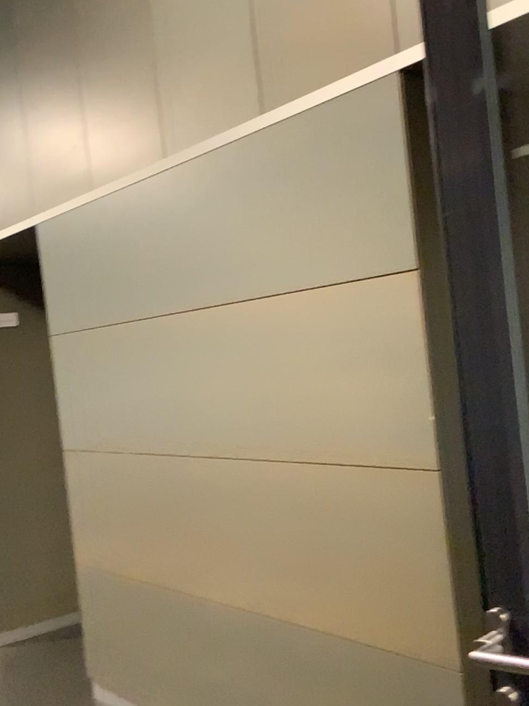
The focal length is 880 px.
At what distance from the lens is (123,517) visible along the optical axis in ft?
11.2

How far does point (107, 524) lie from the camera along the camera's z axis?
139 inches

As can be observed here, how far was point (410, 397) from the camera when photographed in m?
2.20

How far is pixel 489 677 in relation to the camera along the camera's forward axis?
42.1 inches

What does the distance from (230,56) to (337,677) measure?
1.85 m

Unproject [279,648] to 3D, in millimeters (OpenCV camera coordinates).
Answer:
(47, 917, 2712)

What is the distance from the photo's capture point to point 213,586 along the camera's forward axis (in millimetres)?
2971

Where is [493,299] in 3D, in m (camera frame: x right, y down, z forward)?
(0.28, -0.07, 1.08)

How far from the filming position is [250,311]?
8.77ft

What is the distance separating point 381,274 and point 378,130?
0.36 meters

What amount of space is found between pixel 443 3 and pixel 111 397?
8.34 feet

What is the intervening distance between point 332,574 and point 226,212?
3.73ft

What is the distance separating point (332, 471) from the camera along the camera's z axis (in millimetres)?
2445

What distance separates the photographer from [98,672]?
370 centimetres

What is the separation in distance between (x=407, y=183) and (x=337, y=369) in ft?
1.80

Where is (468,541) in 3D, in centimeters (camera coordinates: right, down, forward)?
(48, 45, 206)

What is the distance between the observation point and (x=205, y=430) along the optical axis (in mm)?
2916

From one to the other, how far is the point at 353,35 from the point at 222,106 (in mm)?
588
